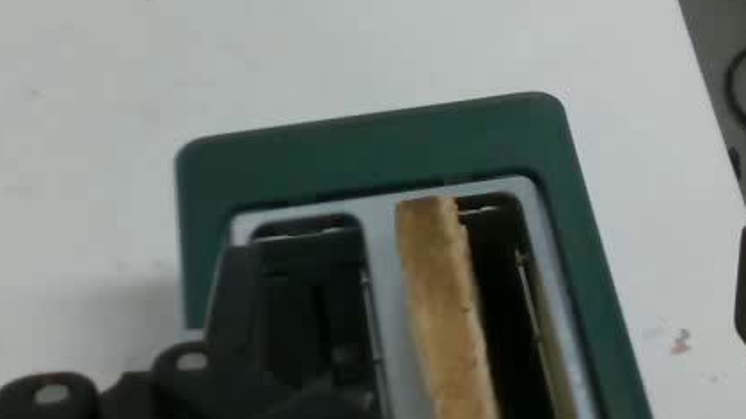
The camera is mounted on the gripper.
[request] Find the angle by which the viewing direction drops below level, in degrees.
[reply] 61 deg
